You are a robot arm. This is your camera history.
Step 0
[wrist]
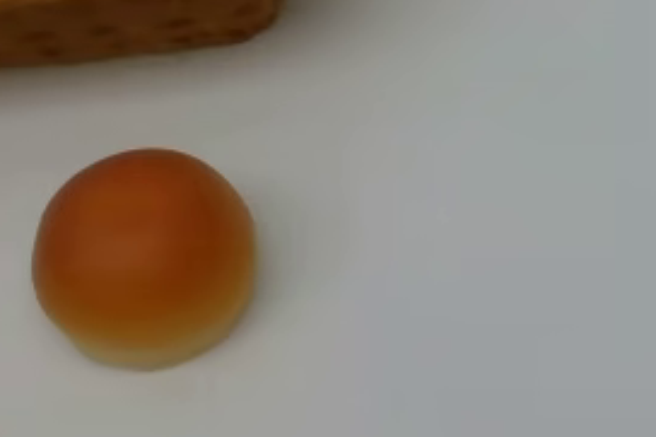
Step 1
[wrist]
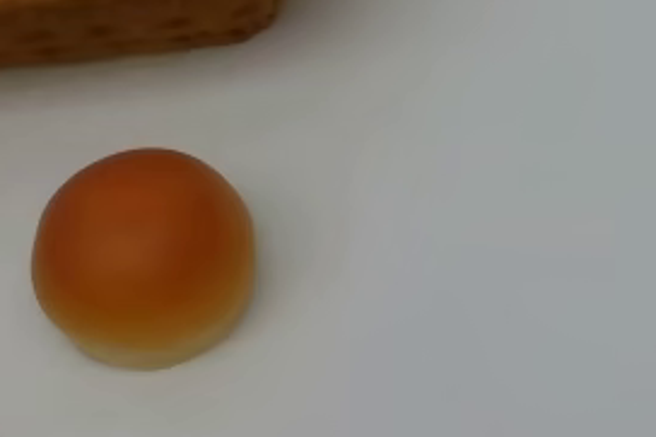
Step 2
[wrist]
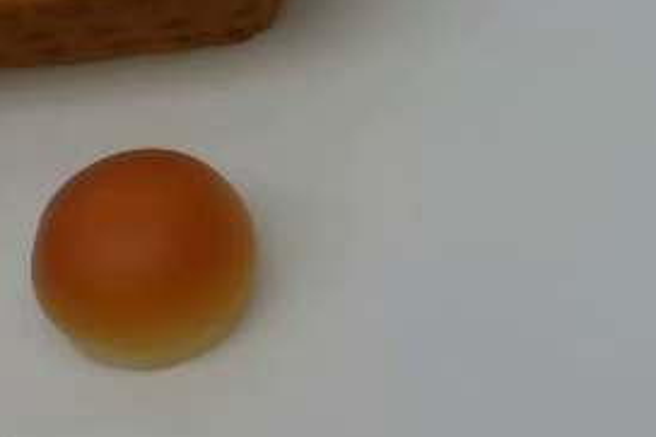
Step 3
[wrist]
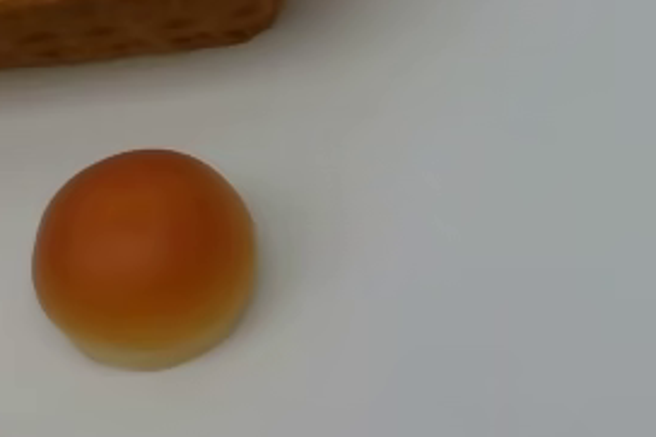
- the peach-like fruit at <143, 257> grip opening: 2.6 inches
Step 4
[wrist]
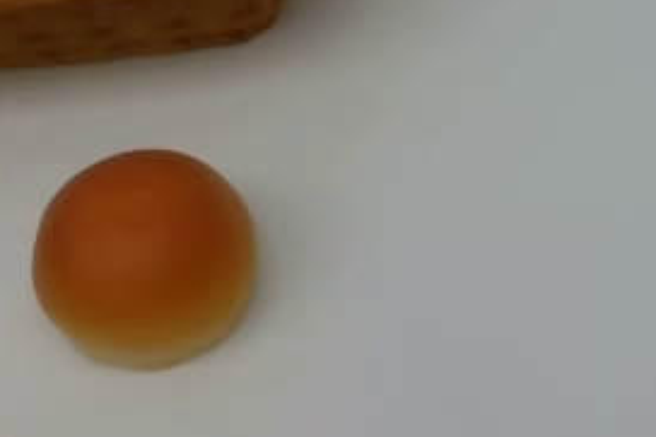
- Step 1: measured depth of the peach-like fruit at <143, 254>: 16.6 inches
